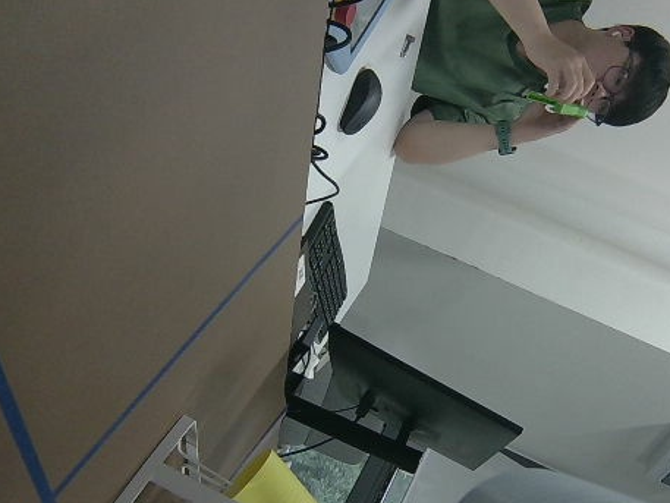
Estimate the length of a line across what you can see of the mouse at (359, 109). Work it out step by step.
Actual size ≈ 10.2 cm
Endpoints: (350, 134), (374, 72)
Size in the image = √((374 - 350)² + (134 - 72)²) = 66 px
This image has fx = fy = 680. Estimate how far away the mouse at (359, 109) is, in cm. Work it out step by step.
Distance = focal length × actual size / size in the image = 680 × 10.2 / 66 = 105.1 cm
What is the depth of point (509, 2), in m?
1.122
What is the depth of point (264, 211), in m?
0.669
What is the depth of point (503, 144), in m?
1.436
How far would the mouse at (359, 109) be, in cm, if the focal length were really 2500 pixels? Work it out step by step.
Distance = focal length × actual size / size in the image = 2500 × 10.2 / 66 = 386.4 cm
